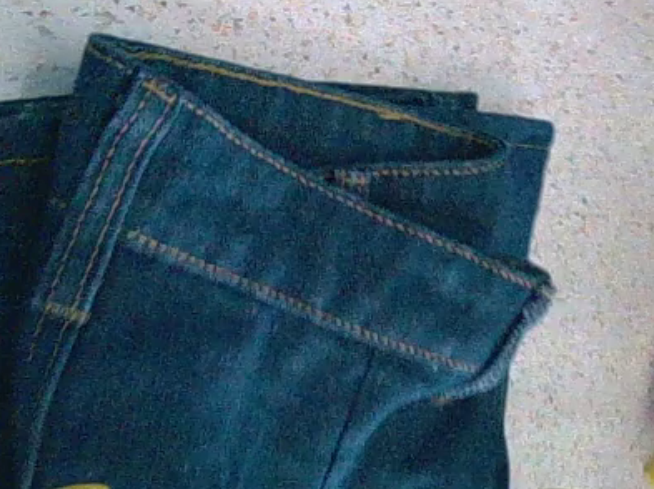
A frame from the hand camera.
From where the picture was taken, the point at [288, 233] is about 19 cm away.
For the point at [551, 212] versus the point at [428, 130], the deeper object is the point at [551, 212].
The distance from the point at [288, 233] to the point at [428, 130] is 7 cm.
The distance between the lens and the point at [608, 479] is 38 cm.
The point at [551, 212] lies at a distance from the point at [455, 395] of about 13 cm.
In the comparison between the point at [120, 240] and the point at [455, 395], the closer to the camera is the point at [120, 240].
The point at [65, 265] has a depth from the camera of 15 cm.
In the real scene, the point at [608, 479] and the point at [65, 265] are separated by 35 cm, point to point.
